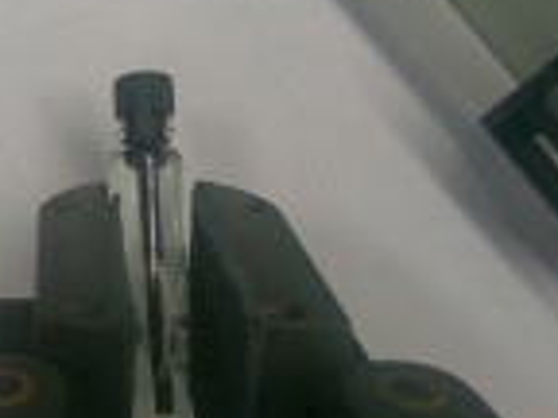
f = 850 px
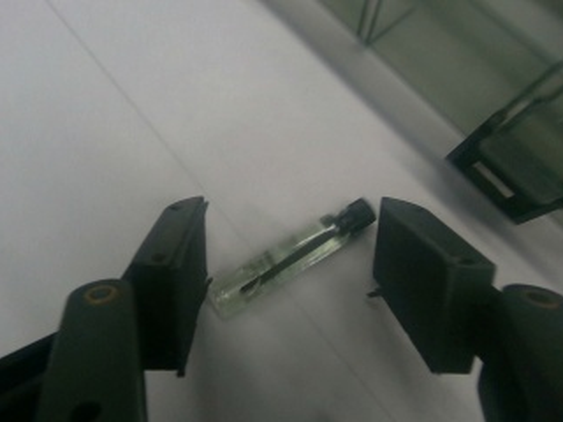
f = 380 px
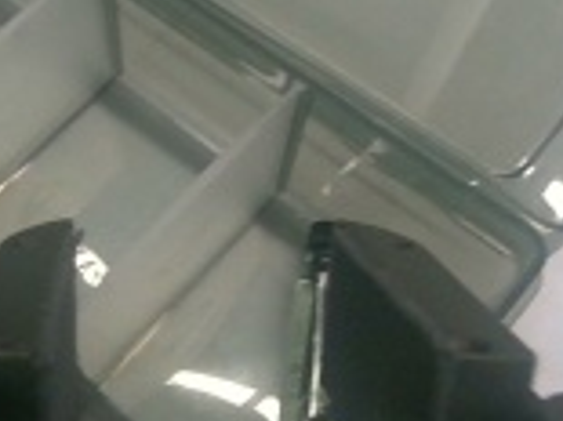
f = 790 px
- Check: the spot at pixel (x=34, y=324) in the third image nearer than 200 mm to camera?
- Yes.
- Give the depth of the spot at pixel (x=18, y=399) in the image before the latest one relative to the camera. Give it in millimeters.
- ~55 mm.
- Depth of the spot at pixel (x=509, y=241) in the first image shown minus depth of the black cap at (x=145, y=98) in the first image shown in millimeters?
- ~40 mm.
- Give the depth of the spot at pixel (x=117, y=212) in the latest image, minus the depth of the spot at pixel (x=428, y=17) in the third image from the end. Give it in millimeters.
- 29 mm.
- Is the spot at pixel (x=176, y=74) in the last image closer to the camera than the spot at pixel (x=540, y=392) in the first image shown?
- No.
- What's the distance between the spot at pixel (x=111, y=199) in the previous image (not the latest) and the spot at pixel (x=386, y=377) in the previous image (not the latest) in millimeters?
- ~98 mm.
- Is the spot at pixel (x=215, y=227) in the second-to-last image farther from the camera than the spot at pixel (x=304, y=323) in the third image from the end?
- Yes.
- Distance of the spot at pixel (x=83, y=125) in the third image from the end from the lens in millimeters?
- ~128 mm.
